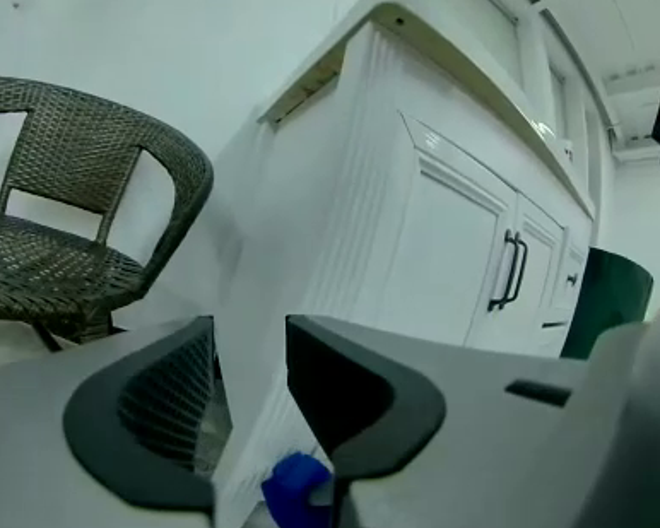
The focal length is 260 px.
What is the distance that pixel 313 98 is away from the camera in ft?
1.307

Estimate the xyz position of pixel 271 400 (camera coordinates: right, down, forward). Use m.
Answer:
(-0.051, 0.137, 0.251)

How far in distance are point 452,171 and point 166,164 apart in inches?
19.03

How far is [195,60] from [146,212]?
1.480 ft

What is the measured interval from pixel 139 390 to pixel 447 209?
0.338 metres

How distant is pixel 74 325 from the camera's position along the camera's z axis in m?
0.155

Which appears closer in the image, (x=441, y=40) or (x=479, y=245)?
(x=441, y=40)

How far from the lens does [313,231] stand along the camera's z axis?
0.796 feet

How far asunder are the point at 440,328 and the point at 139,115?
708mm

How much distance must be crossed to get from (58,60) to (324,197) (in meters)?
0.830

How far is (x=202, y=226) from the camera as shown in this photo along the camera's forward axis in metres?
0.613

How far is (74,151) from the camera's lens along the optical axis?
32.3 centimetres

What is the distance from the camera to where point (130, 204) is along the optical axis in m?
0.501

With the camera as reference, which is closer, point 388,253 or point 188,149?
point 388,253

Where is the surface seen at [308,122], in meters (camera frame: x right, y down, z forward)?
(-0.028, -0.246, 0.408)

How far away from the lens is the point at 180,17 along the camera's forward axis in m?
0.425

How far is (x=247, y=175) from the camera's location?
63.4 cm

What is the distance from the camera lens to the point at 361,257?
0.258 meters

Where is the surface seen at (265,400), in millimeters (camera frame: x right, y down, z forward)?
(-56, 138, 250)

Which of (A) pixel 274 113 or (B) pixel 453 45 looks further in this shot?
(A) pixel 274 113

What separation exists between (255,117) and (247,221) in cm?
29.6
